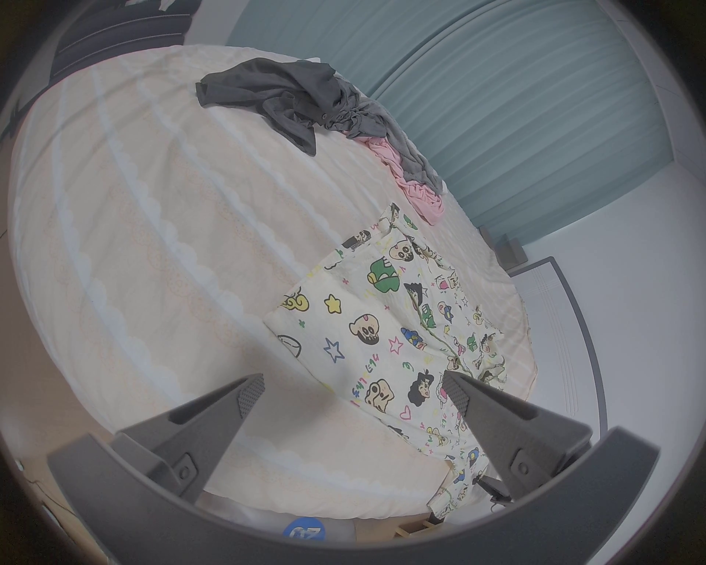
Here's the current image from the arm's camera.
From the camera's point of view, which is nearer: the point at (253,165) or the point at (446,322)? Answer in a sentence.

Of the point at (253,165) and the point at (446,322), the shallower in depth is the point at (253,165).

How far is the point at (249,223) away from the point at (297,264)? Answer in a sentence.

The direct distance between the point at (249,223) and the point at (297,264) works out to 2.6 inches.

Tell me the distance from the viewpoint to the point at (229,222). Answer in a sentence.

From where the picture was taken, the point at (229,222) is about 6.3 inches away.

